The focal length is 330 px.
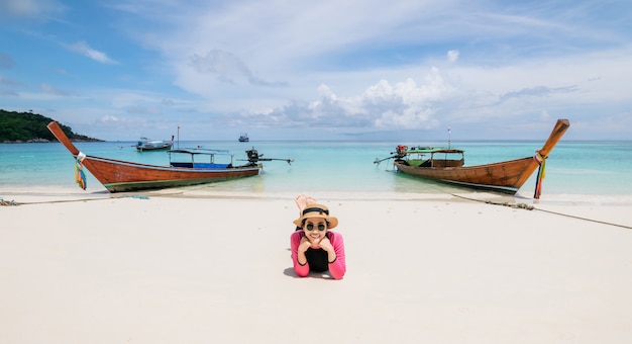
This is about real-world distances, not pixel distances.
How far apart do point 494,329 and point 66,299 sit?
14.2 ft

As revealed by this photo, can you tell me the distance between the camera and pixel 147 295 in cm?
369

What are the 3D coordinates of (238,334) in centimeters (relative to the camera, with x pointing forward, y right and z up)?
(296, -69, -145)

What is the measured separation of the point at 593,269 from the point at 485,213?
14.5 feet

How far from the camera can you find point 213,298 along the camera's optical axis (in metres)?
3.64

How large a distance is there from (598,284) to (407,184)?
14660mm

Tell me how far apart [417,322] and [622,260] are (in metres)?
4.10

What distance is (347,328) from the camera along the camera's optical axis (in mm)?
3080

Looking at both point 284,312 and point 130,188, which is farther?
point 130,188

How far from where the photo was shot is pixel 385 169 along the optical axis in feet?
98.5

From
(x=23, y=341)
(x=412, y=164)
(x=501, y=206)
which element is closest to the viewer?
(x=23, y=341)

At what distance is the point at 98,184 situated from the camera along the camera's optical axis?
56.9ft

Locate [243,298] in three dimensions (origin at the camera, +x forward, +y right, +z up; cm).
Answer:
(367, -80, -140)

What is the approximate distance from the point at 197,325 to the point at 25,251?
4043 mm

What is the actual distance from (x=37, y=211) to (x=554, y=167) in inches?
1382

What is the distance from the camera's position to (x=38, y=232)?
6457 mm

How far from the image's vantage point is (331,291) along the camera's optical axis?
3834 mm

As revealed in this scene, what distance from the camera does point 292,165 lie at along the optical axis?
119 feet

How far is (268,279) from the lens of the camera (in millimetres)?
4219

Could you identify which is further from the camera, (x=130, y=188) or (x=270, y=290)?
(x=130, y=188)

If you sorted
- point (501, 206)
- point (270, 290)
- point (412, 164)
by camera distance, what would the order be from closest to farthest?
point (270, 290) → point (501, 206) → point (412, 164)

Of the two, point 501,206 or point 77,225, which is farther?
point 501,206

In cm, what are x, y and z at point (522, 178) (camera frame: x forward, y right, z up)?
(1345, 837, -27)
